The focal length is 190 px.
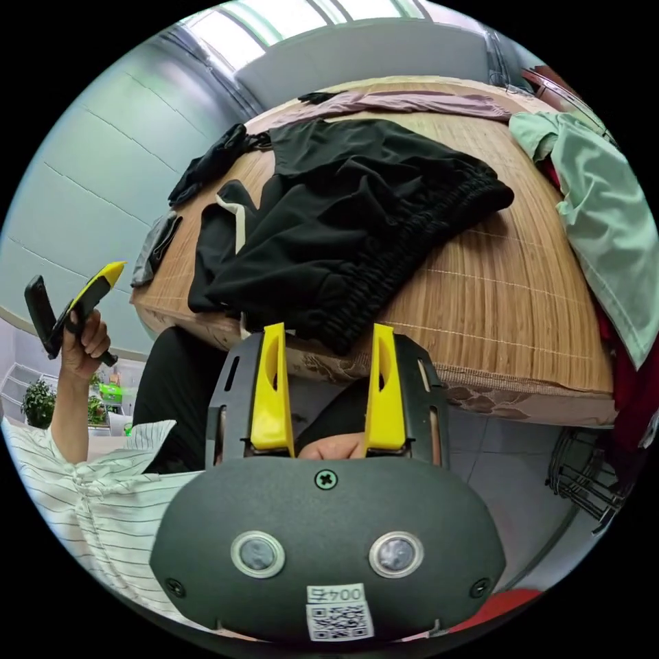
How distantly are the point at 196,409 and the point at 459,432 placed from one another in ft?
3.210

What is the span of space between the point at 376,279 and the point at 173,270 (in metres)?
0.685

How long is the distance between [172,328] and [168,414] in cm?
25.9

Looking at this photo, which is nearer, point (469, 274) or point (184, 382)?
point (469, 274)

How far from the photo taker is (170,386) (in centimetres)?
36.8

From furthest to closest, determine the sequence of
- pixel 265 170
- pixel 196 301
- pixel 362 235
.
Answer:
1. pixel 265 170
2. pixel 196 301
3. pixel 362 235

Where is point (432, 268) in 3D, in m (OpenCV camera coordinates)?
(0.131, -0.082, 0.215)

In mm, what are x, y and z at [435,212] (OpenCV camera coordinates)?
(143, -163, 204)

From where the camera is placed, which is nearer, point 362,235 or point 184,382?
point 362,235

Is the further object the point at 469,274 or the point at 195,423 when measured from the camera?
the point at 195,423

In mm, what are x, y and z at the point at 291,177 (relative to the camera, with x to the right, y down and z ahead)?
(-84, -343, 334)

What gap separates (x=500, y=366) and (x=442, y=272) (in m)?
0.132

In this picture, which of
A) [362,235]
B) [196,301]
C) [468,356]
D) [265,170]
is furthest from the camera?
[265,170]

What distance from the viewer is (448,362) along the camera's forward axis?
0.185 m

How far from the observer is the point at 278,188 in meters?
0.337

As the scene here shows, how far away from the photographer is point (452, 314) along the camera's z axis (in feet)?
0.636

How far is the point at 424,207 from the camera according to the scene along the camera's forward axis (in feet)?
0.689

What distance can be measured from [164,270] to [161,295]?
0.470 feet

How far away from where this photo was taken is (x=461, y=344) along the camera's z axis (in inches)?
7.20

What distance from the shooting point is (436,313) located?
20.2 cm

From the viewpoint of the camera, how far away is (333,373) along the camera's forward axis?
10.99 inches

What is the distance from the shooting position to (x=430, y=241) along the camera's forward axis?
212 mm

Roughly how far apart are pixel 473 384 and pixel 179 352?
62.0cm
